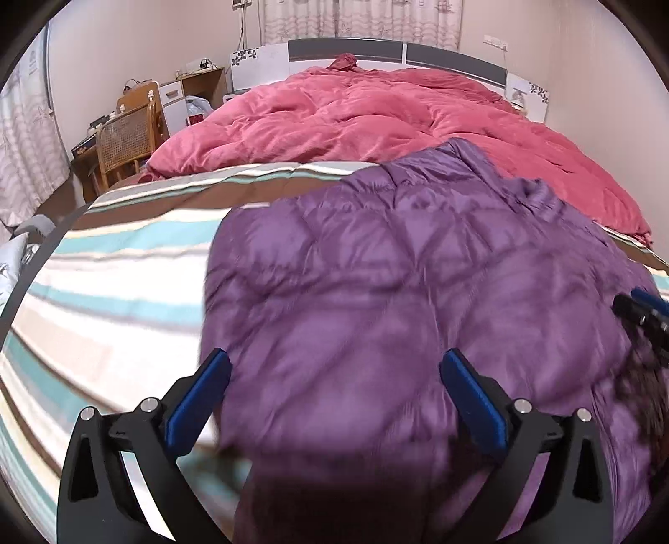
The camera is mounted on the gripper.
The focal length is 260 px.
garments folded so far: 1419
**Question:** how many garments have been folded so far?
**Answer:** 1419 garments

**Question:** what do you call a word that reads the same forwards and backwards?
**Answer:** it's called a palindrome.

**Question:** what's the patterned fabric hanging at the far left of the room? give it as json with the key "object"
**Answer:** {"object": "curtain"}

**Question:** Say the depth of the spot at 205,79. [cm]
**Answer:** Approximately 151.8 centimeters.

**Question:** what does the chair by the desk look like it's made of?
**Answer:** it looks like wood with a woven cane-style back.

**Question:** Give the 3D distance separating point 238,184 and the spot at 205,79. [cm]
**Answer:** Approximately 230.0 centimeters.

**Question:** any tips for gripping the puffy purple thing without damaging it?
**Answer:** pinch a fold gently, don't yank

